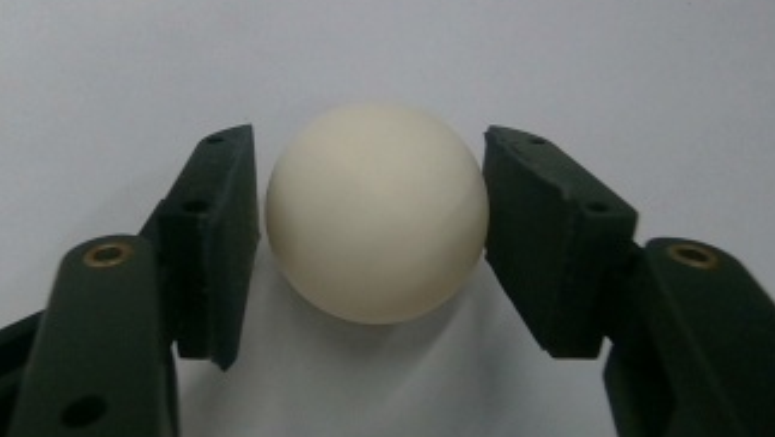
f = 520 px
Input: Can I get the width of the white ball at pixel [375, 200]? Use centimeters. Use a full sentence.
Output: From the image, the width of the white ball at pixel [375, 200] is estimated at 3.7 cm.
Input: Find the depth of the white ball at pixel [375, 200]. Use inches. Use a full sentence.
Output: From the viewpoint of this photo, the white ball at pixel [375, 200] is 3.1 in away.
